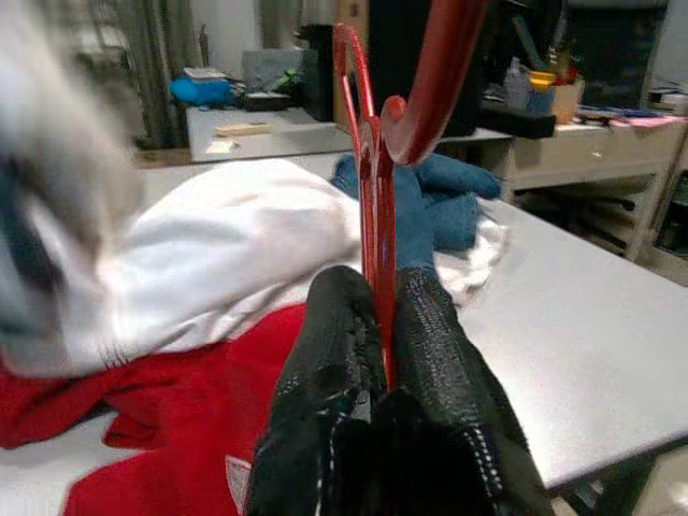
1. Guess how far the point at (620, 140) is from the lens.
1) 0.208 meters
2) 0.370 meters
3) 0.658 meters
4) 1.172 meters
4
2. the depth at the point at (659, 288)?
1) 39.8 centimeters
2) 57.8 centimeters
1
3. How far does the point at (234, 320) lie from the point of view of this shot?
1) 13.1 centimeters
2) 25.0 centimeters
2
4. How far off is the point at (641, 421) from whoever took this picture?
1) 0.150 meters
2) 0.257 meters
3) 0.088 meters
2
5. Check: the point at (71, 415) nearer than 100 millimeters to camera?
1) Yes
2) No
2
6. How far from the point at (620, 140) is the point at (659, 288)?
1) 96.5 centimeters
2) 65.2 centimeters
1
